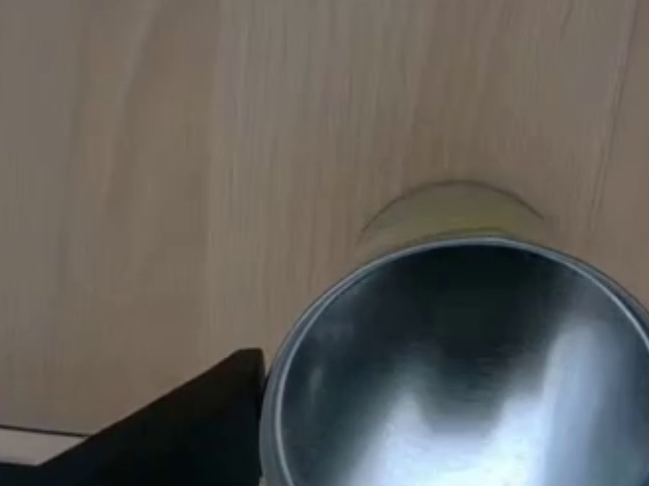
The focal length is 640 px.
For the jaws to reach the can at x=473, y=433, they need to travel 0.1 cm to the left, 0.7 cm down and 0.4 cm back.
